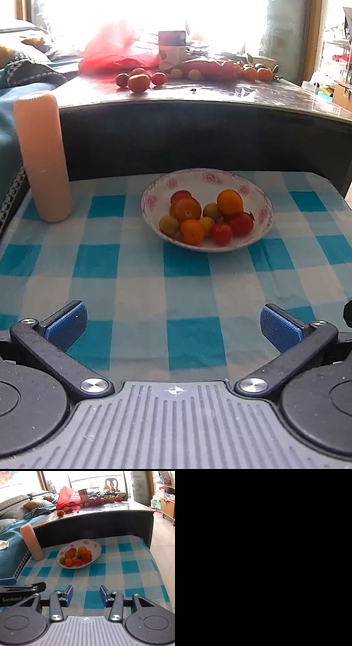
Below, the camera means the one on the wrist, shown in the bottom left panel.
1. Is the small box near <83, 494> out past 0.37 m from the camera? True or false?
true
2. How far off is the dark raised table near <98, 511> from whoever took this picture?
39.7 cm
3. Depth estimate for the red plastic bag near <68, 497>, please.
74.9 cm
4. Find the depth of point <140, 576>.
27.9 cm
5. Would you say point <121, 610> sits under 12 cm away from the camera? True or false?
true
